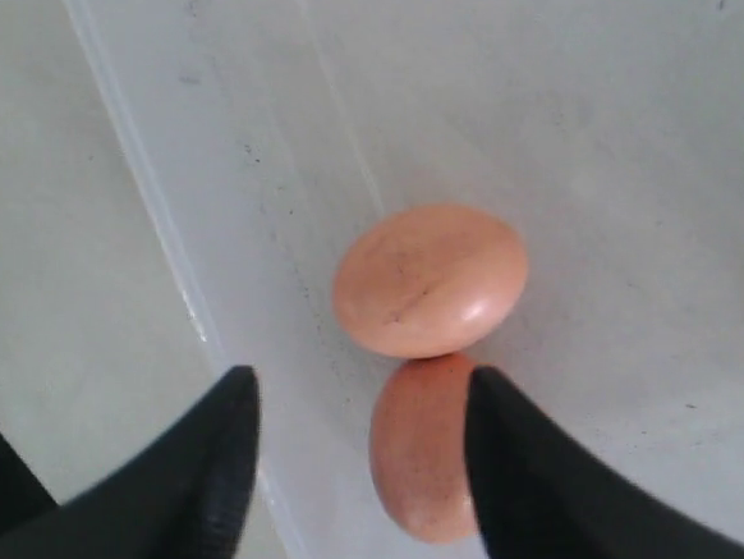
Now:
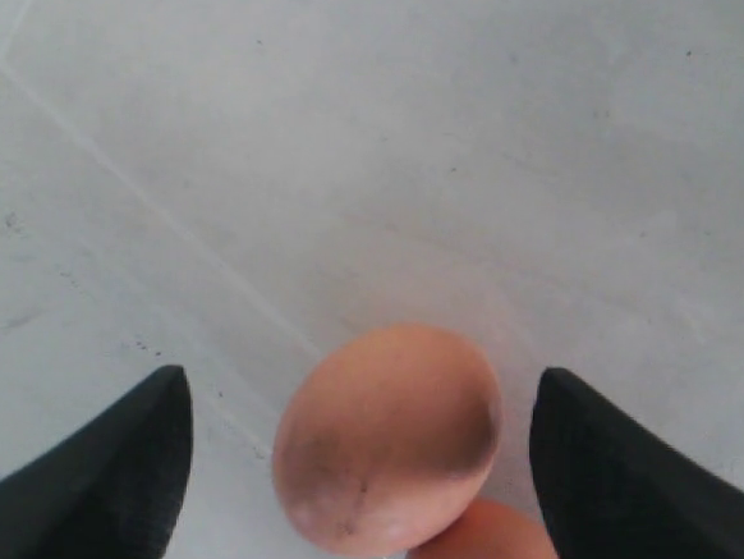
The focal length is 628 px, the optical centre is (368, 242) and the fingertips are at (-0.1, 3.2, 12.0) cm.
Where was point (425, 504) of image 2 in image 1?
[460, 321]
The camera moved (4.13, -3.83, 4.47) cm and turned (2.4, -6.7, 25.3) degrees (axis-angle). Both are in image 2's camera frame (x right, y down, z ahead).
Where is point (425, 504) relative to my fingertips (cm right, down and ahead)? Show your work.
Same point in image 1: (460, 321)
Lens distortion: small
Corrected for the turn = (460, 321) rotated by (-2.4, 6.7, -25.3) degrees = (567, 285)
Parallax in y = 285 − 504 = -219 px
Pixels from centre = 285 − 242 = 43 px
Depth = (focal length × move down − pixels from centre × move ahead) ÷ parallax = (628 × (-3.83) − 43 × 4.47) ÷ (-219) = (-2405.24 − 192.21) ÷ (-219) = -2597.45 ÷ (-219) = 11.9 cm
Right of the camera = (x − centre x) × depth ÷ focal length = (425 − 368) × 11.9 ÷ 628 = 1.1 cm
Down from the camera = (y − centre y) × depth ÷ focal length = (504 − 242) × 11.9 ÷ 628 = 5.0 cm
Offset = (right, down, depth) − fingertips = (1.1, 5.0, 11.9) − (-0.1, 3.2, 12.0) = (1.2, 1.8, -0.1) cm
If I closed now, would that point be between the fingertips? maybe
